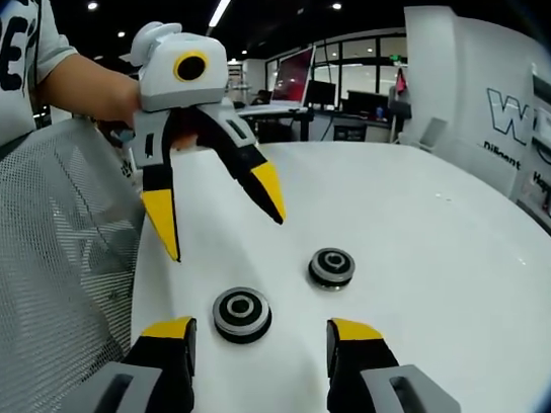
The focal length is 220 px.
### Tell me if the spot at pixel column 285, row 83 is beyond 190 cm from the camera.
No

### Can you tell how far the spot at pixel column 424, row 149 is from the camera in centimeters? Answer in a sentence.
In camera coordinates, the spot at pixel column 424, row 149 has a depth of 170.8 cm.

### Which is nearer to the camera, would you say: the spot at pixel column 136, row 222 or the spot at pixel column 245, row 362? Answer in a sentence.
Depth-wise, of the spot at pixel column 136, row 222 and the spot at pixel column 245, row 362, the nearer is the spot at pixel column 245, row 362.

